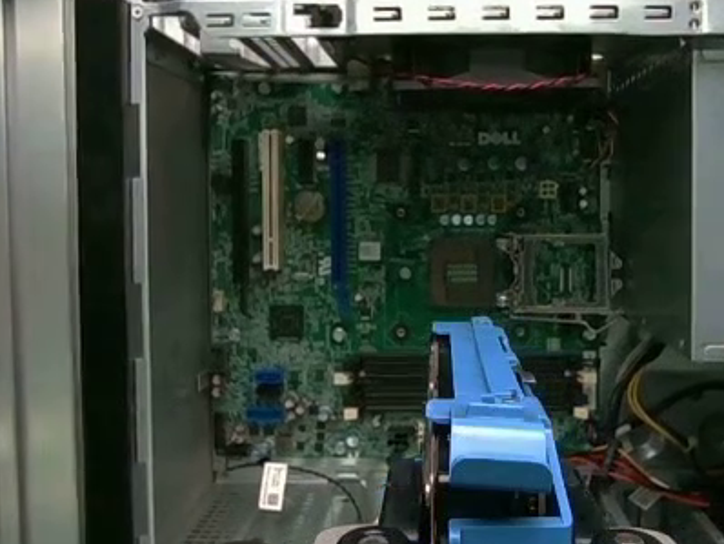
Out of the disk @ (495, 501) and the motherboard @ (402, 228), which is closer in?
The disk.

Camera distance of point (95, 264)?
Roughly 0.309 m.

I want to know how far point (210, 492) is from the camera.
Roughly 0.470 m.

